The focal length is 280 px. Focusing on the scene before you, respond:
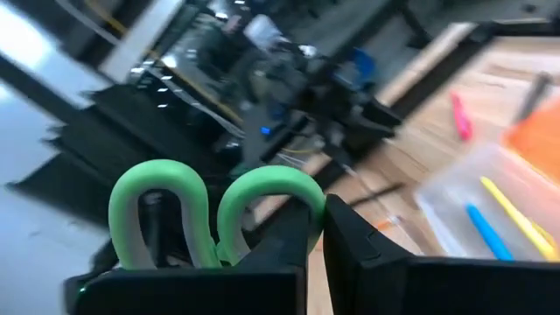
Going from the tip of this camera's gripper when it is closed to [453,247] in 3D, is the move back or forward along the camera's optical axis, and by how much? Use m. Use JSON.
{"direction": "forward", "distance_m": 0.268}

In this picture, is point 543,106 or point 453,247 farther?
point 543,106

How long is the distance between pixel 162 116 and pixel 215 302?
335.1 centimetres

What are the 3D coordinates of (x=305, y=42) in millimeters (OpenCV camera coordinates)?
(90, -507, 1243)

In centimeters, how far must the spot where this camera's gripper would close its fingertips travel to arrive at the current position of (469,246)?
35.5

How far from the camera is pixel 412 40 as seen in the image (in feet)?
9.304

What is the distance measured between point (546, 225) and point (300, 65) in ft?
1.313

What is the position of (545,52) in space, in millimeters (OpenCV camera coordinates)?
(441, -179, 476)

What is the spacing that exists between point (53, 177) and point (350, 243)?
10.435 ft

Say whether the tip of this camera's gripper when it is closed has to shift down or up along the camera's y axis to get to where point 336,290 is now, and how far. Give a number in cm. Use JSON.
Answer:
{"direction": "down", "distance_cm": 1.7}

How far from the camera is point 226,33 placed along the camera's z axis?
3338 mm

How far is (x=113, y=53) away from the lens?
3163 mm

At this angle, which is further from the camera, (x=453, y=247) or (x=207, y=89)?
(x=207, y=89)

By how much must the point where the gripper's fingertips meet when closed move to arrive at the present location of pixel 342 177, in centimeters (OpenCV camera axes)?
(12.5, 2.7, 55.9)

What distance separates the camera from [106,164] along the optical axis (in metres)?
2.465

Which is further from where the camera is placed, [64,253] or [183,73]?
[183,73]

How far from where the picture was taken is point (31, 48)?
278.5 cm

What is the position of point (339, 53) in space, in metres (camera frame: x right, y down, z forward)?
(0.175, -0.333, 0.906)

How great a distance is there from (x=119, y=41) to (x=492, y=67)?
356.6 centimetres

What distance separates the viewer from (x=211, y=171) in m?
3.008

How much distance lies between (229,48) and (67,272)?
2814 millimetres

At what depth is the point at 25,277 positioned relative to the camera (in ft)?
7.837

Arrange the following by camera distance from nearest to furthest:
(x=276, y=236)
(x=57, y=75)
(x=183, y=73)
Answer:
1. (x=276, y=236)
2. (x=57, y=75)
3. (x=183, y=73)

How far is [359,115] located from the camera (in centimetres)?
48.6

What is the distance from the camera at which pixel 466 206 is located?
0.389 meters

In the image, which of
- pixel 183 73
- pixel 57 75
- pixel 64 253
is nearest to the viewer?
pixel 64 253

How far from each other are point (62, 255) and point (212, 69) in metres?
2.435
